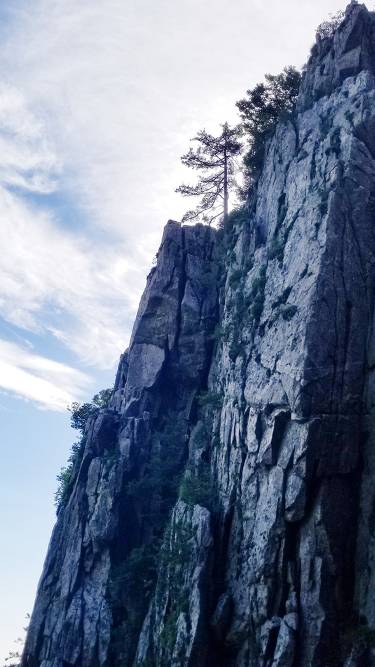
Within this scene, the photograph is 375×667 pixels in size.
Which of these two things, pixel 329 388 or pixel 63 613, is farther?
pixel 63 613

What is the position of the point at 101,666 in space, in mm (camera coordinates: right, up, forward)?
(-5099, -19704, 30344)

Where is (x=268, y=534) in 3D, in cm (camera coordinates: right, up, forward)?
(391, -962, 2494)

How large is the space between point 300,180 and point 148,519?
24666 millimetres

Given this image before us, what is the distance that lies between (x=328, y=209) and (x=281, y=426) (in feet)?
39.2

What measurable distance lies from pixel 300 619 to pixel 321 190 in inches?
869

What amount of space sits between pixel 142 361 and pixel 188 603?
778 inches

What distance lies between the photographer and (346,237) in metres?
28.5

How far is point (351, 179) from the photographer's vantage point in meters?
29.8

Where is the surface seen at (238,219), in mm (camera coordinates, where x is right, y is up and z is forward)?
(4079, 9086, 42760)

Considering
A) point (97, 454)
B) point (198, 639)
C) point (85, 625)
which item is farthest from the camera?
point (97, 454)

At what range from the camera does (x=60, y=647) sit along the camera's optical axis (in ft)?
105

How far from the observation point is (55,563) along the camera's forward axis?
3702cm

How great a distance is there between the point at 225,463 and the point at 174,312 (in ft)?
50.5

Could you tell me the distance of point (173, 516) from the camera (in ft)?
108

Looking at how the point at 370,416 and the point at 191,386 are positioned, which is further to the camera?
the point at 191,386

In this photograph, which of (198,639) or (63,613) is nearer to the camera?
(198,639)

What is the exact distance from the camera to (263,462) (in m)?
27.0

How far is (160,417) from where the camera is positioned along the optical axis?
4029 cm

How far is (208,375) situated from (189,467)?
8034mm

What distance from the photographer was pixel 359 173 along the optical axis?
98.9 feet

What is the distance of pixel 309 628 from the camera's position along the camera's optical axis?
71.8 feet

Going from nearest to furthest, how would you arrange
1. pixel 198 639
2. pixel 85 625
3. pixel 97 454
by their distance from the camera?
pixel 198 639 < pixel 85 625 < pixel 97 454
